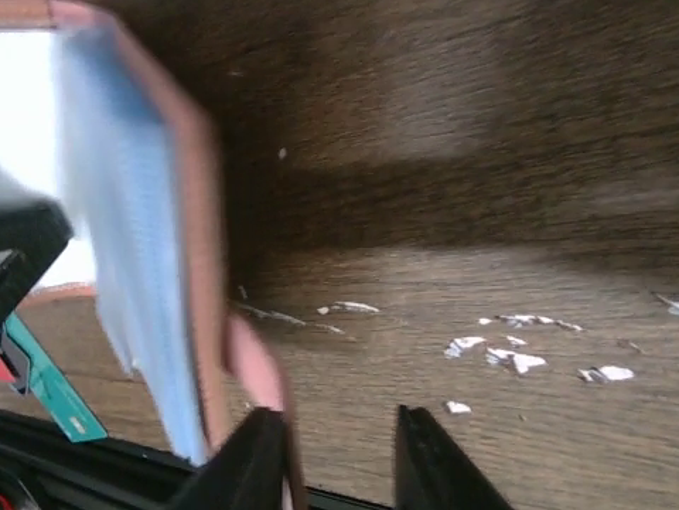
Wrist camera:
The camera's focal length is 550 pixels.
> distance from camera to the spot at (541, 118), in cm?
about 9.6 cm
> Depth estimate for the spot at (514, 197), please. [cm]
about 10.6 cm
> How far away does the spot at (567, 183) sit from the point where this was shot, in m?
about 0.100 m
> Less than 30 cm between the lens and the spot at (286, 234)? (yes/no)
yes
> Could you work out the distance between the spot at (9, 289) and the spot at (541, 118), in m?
about 0.166 m
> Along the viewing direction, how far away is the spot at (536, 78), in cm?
about 9.3 cm
